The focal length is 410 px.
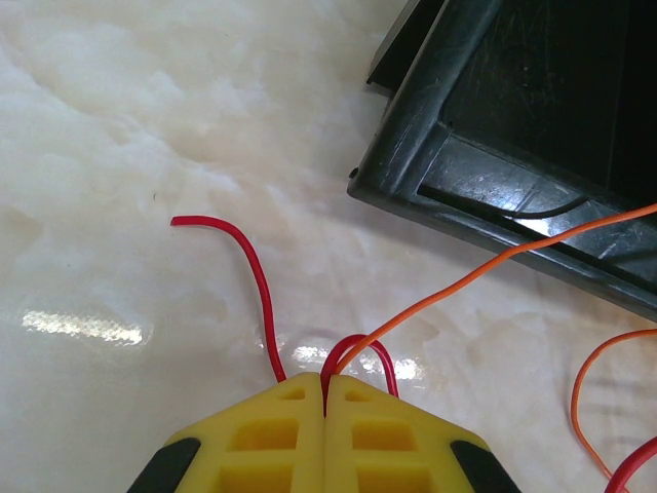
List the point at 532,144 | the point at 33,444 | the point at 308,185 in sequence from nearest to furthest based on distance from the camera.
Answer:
the point at 33,444 < the point at 308,185 < the point at 532,144

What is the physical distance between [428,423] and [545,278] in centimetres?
10.6

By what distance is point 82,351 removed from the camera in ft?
0.346

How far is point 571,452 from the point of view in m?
0.140

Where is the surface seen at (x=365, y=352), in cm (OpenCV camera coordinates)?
(1.4, 3.2, 12.6)

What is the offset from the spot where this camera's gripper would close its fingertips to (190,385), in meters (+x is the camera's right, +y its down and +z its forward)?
(-0.037, 0.003, 0.017)

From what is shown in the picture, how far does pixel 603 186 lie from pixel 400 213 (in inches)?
4.31

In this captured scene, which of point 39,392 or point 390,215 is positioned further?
point 390,215

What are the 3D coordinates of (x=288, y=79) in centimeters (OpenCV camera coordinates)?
(-1.1, -5.8, 13.7)

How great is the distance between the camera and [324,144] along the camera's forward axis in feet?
0.446

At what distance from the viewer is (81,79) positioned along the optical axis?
118mm

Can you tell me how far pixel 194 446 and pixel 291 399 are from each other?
2.2cm

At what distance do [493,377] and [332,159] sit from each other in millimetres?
92

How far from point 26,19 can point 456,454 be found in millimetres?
156

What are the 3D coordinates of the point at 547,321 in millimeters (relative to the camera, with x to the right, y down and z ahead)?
(83, 26, 147)

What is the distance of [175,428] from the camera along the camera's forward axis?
10.8 cm

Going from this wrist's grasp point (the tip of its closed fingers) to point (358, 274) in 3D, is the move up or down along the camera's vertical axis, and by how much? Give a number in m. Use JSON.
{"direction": "up", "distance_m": 0.026}

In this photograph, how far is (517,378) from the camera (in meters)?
0.140

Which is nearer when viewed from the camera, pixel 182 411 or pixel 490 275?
pixel 182 411

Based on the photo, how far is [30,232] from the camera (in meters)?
0.107

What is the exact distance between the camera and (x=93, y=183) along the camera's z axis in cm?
11.4

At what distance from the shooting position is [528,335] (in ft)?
0.472

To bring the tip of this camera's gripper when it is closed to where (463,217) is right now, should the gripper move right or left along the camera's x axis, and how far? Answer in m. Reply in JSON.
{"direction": "right", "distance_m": 0.037}

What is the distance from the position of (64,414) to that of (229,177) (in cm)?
7.8

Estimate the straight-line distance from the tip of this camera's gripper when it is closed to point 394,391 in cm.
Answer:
4.0

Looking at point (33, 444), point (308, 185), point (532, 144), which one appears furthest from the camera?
point (532, 144)

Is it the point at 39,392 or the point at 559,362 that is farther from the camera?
the point at 559,362
